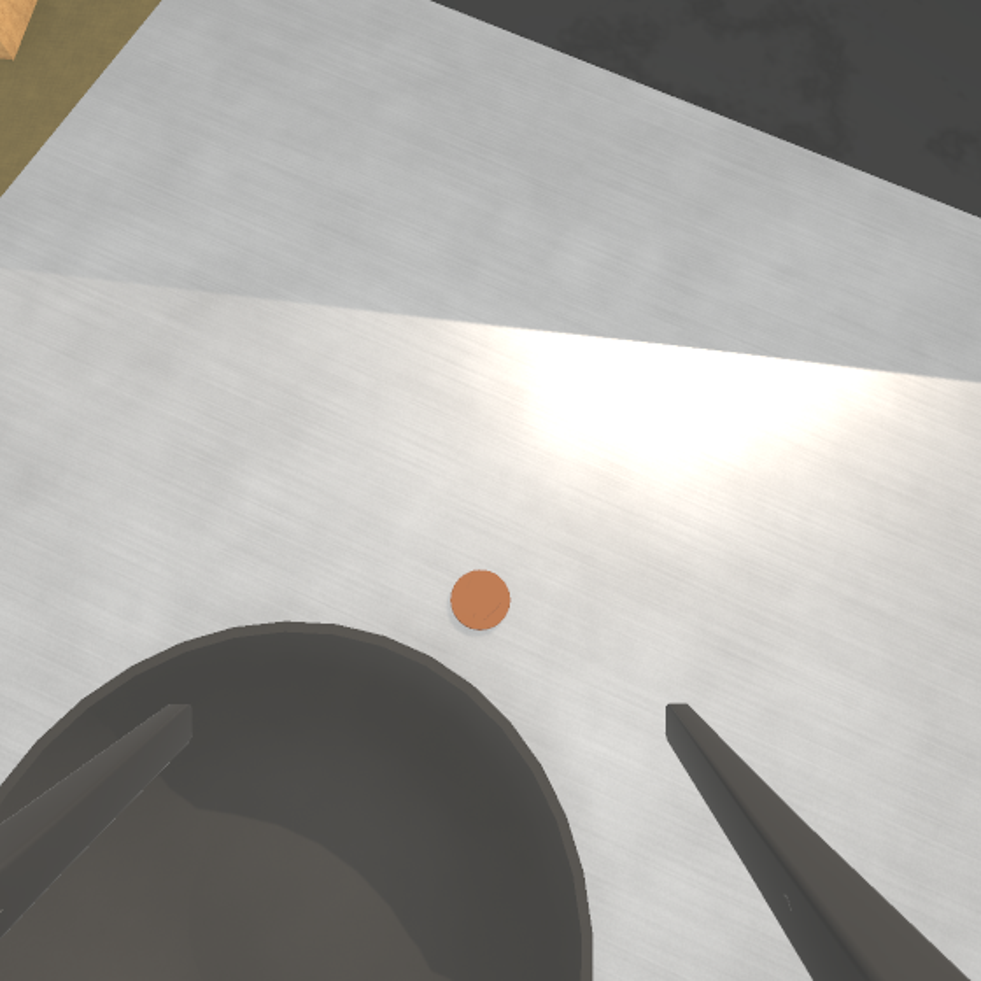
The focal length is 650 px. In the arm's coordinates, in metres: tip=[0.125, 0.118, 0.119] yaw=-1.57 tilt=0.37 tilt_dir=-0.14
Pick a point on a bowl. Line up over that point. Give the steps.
Bowl: pixel (307, 825)
Where the gripper would land: (435, 706)
Error right in the picture ≈ -0.041 m
Error up in the picture ≈ -0.038 m
Picture right, in the arm's axes = (cos(yaw), sin(yaw)) = (cos(-1.57), sin(-1.57)) = (0.001, -1.000)
Picture up, in the arm's axes = (-sin(yaw), cos(yaw)) = (1.000, 0.001)
Move = error right · picture right + error up · picture up = -0.041 · (0.001, -1.000) + (-0.038) · (1.000, 0.001) = (-0.038, 0.041) m
Goal = tip + move = (0.125, 0.118) + (-0.038, 0.041) = (0.087, 0.159) m
Distance to move = √((-0.038)² + 0.041²) = 0.056 m
Lined up before moving (within 0.02 m)? 0.056 ≥ 0.02, so no
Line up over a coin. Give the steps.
Coin: pixel (480, 599)
Where the gripper would land: (435, 706)
Error right in the picture ≈ 0.015 m
Error up in the picture ≈ 0.035 m
Picture right, in the arm's axes = (cos(yaw), sin(yaw)) = (cos(-1.57), sin(-1.57)) = (0.001, -1.000)
Picture up, in the arm's axes = (-sin(yaw), cos(yaw)) = (1.000, 0.001)
Move = error right · picture right + error up · picture up = 0.015 · (0.001, -1.000) + 0.035 · (1.000, 0.001) = (0.035, -0.015) m
Goal = tip + move = (0.125, 0.118) + (0.035, -0.015) = (0.160, 0.103) m
Distance to move = √(0.035² + (-0.015)²) = 0.038 m
Lined up before moving (within 0.02 m)? 0.038 ≥ 0.02, so no
